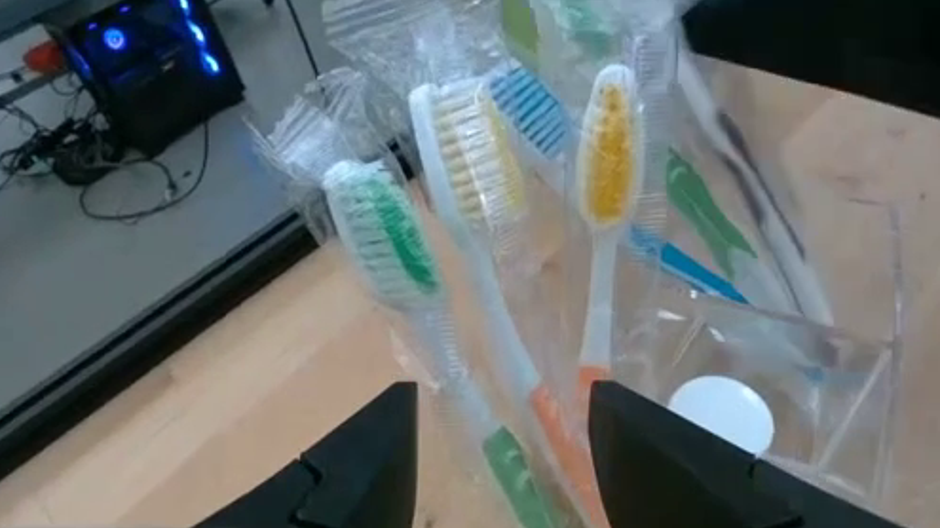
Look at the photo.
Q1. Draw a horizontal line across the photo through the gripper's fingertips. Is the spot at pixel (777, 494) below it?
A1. yes

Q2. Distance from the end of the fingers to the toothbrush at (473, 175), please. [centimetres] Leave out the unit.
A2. 4.5

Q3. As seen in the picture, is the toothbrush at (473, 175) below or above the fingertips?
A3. above

